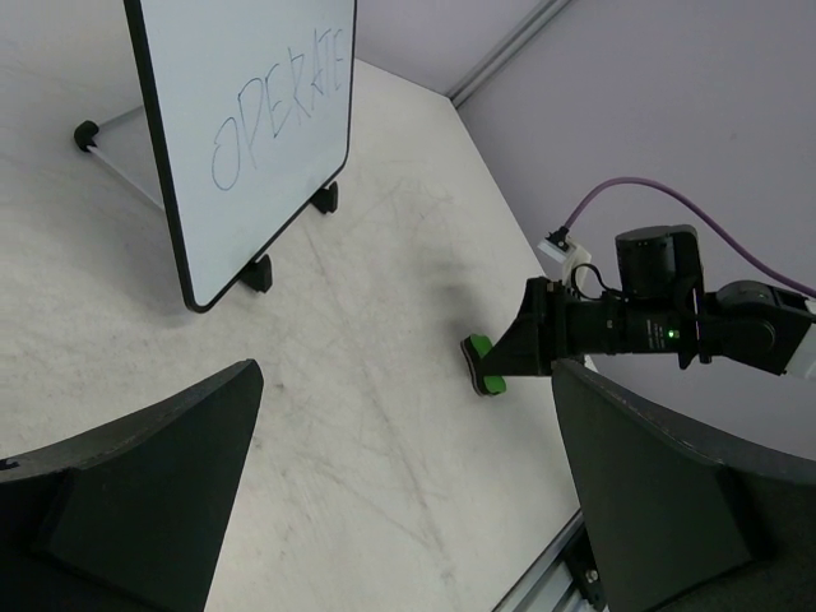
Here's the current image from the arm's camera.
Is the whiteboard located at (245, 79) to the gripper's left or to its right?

I'd say left.

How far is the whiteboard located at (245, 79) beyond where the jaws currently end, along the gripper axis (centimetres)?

About 23.6 cm, forward only.

